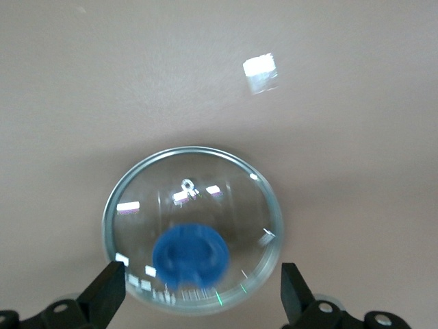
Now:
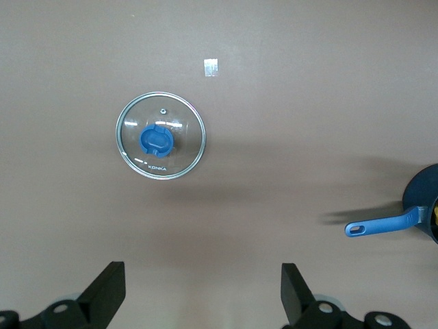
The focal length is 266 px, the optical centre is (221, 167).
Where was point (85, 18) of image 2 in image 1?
out of view
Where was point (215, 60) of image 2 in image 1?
[268, 57]
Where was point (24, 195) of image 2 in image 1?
out of view
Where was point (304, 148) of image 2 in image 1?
out of view
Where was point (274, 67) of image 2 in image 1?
[383, 42]
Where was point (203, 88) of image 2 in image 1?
[254, 118]
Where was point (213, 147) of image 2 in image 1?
[295, 223]
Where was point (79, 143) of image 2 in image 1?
[40, 282]
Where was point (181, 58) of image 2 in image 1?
[199, 71]
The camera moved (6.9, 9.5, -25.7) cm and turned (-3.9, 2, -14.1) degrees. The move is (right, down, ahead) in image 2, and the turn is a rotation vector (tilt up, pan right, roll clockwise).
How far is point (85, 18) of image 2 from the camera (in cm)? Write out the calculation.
In image 1: out of view, so can't triangulate
Depth by eye ~ 46.4 cm
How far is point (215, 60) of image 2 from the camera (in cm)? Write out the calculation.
In image 1: (268, 57)
Lens distortion: small
With the camera's turn undone = (268, 57) rotated by (3.9, -2, 14.1) degrees = (288, 50)
Disparity in x = 288 - 215 = 73 px
Pixels from centre = 288 - 221 = 67 px
Depth = (focal length * move right - pixels from centre * move ahead) / disparity = (266 * 6.9 - 67 * (-25.7)) / 73 = (1835.4 - (-1721.9)) / 73 = 3557.3 / 73 = 48.7 cm
